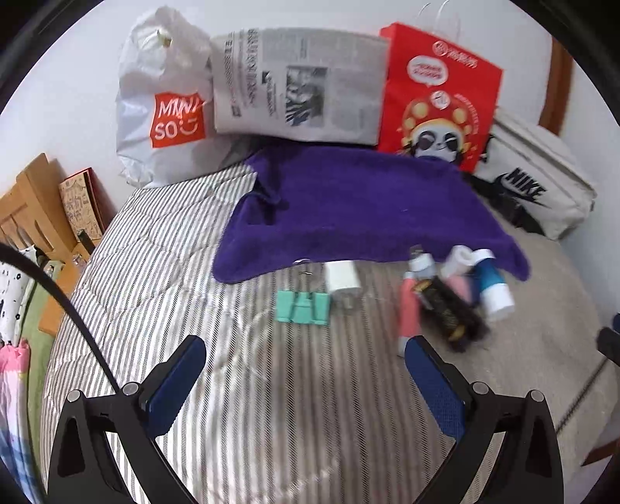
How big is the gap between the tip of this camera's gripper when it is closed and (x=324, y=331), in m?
0.063

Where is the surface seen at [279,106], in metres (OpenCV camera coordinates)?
(-0.038, -0.240, 0.288)

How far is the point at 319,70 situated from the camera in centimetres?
26.1

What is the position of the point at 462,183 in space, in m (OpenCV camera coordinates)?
(0.262, -0.143, 0.315)

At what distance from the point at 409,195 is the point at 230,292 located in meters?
0.284

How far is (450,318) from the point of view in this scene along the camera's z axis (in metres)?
0.180

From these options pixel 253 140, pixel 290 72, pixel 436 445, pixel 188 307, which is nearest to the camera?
pixel 436 445

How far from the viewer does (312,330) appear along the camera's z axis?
189mm

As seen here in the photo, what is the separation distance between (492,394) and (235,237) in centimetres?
21.9

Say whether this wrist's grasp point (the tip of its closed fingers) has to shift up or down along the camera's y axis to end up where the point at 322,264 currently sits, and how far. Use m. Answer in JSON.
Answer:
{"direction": "up", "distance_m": 0.039}

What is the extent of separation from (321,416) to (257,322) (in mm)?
92

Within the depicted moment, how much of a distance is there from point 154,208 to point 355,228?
29.0 centimetres

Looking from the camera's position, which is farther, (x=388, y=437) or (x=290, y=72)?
(x=290, y=72)

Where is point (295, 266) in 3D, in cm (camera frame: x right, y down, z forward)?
(-1.0, -0.3, 23.1)

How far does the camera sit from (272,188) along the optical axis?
11.08 inches

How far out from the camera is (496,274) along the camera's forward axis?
19.1cm

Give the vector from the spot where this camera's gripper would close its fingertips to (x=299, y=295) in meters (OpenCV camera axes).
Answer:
(-0.005, -0.013, 0.063)

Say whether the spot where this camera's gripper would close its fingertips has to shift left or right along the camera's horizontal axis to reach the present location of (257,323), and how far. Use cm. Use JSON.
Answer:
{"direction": "left", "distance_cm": 4.0}

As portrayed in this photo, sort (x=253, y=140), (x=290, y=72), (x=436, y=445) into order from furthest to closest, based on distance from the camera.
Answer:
(x=253, y=140), (x=290, y=72), (x=436, y=445)

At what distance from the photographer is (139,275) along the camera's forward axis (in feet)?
0.715

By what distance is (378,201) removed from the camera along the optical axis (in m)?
0.304

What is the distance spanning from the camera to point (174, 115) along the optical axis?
23.6cm

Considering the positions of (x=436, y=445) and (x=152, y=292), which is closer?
(x=436, y=445)

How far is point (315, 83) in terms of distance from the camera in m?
0.275

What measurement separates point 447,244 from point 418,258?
43mm

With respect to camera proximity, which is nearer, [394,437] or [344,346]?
[394,437]

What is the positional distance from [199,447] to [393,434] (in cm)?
13.9
